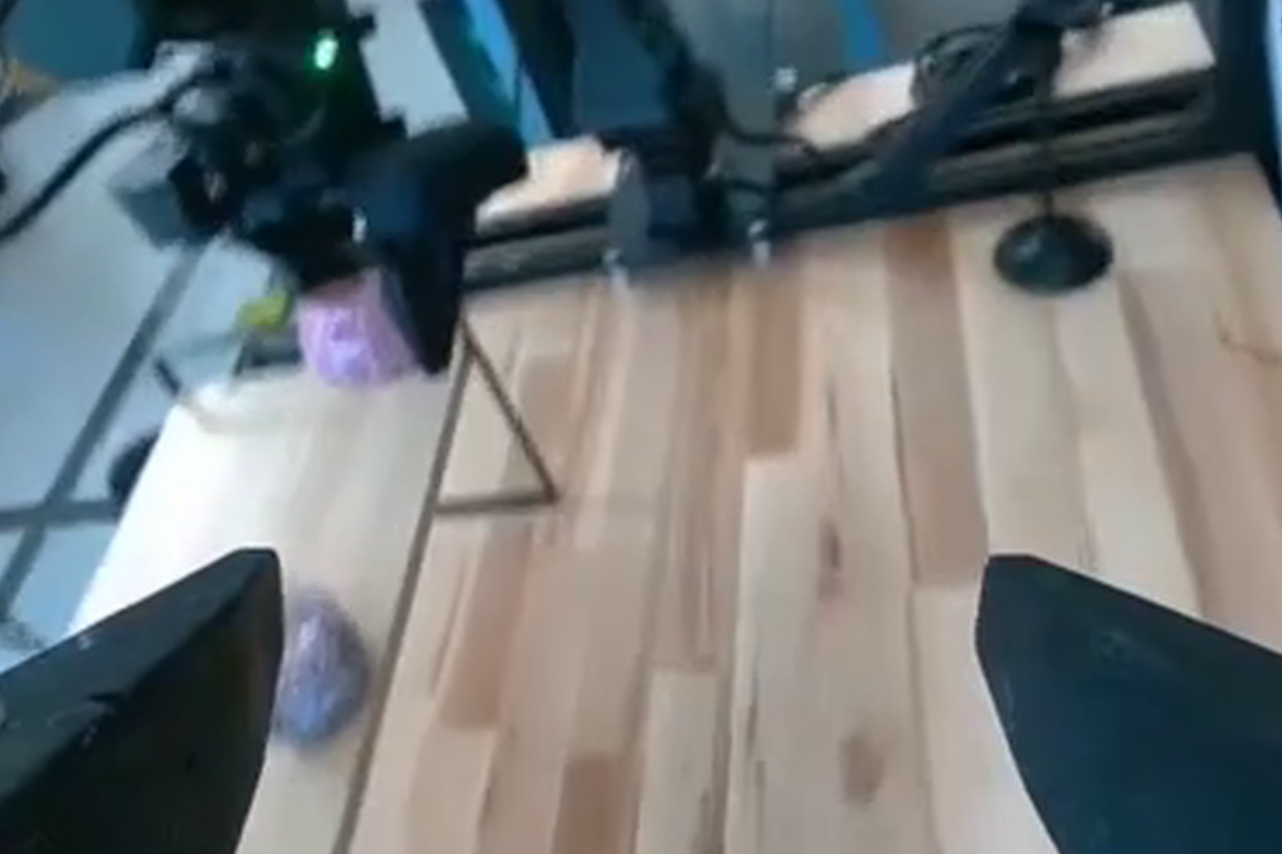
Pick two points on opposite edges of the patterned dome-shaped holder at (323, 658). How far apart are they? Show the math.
True size ≈ 6.1 cm
Opposite edges: (315, 740), (333, 599)
Size in pixels = √((333 − 315)² + (740 − 599)²) = 142 px
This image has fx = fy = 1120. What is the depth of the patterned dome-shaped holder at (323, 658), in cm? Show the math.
Distance = focal length × true size / size in pixels = 1120 × 6.1 / 142 = 48.1 cm
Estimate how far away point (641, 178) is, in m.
0.88
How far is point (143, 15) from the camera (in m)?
0.34
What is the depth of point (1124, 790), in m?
0.08
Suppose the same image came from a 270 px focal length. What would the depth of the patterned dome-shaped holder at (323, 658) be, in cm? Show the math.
Distance = focal length × true size / size in pixels = 270 × 6.1 / 142 = 11.6 cm
